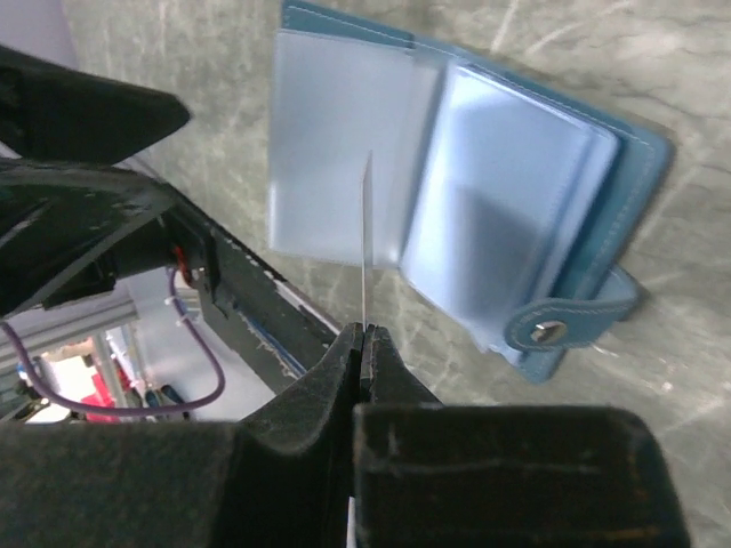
[request] What is the distance between the camera and the spot at (151, 79)?
[A] 251mm
[B] 437mm
[reply] B
[request] Give the depth of the spot at (659, 306) relative to the camera.
[A] 72mm
[B] 148mm
[C] 35mm
[reply] B
[request] What distance separates the spot at (338, 217) from the camera?
[A] 94mm
[B] 140mm
[C] 63mm
[D] 210mm
[reply] D
